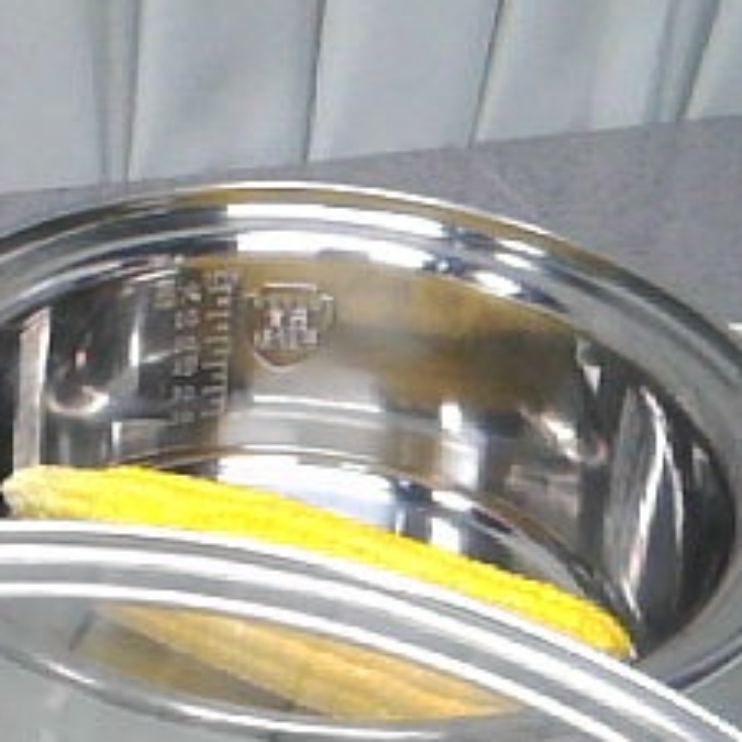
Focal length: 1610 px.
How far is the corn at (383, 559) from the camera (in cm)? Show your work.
Real size ≈ 16.8 cm
Endpoints: (13, 473), (604, 611)
Size in the image = √((604 - 13)² + (611 - 473)²) = 607 px
Depth = focal length · real size / size in the image = 1610 · 16.8 / 607 = 44.6 cm
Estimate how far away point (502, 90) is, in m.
0.83
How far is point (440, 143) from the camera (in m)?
0.84
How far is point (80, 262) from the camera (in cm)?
45.8
